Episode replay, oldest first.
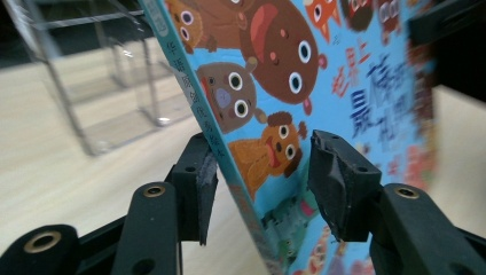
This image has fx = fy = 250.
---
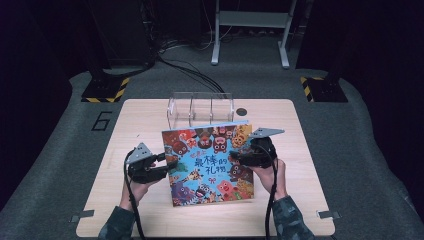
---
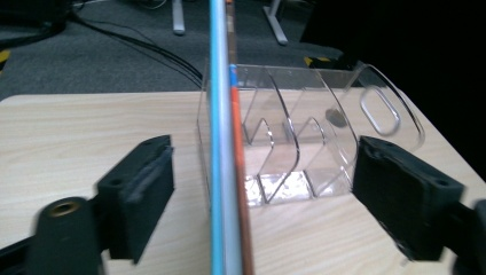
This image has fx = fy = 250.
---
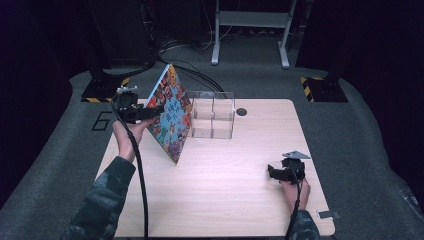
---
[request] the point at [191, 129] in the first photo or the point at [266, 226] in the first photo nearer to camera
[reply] the point at [266, 226] in the first photo
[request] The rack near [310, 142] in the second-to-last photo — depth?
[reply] 42.5 centimeters
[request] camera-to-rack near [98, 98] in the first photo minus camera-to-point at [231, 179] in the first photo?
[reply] 24.3 centimeters
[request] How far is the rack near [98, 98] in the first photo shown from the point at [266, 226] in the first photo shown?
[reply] 31.4 centimeters
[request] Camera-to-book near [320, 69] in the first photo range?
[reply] 11.6 centimeters
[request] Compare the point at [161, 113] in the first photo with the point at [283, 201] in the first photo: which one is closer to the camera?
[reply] the point at [283, 201] in the first photo
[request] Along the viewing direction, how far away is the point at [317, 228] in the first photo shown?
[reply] 13.6 centimeters
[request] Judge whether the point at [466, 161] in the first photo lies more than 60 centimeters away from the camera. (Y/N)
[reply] N
